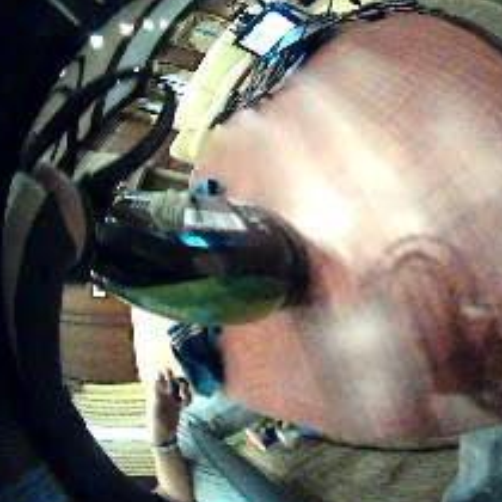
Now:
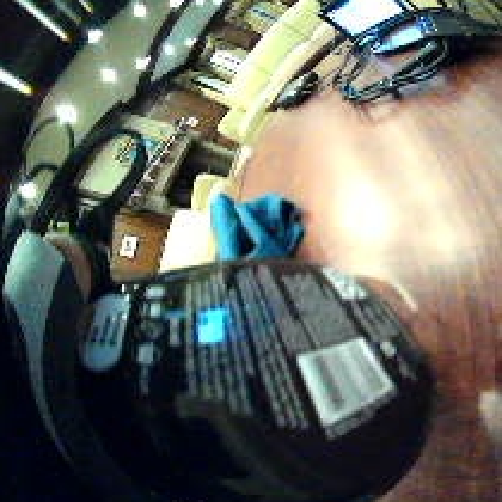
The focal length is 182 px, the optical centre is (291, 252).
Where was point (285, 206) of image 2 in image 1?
[211, 184]
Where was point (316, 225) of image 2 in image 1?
[232, 190]
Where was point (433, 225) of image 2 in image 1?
[275, 156]
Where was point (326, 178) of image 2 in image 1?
[236, 161]
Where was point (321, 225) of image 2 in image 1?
[234, 189]
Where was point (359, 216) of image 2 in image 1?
[248, 172]
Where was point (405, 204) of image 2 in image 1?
[265, 154]
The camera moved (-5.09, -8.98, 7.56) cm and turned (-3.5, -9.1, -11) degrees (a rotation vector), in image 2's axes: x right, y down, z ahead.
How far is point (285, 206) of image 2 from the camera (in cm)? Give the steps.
Same point in image 1: (211, 184)
Lens distortion: too large to triangulate
Estimated depth ≈ 19.3 cm
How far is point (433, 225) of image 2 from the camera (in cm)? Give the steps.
Same point in image 1: (275, 156)
Lens distortion: too large to triangulate
Estimated depth ≈ 8.4 cm
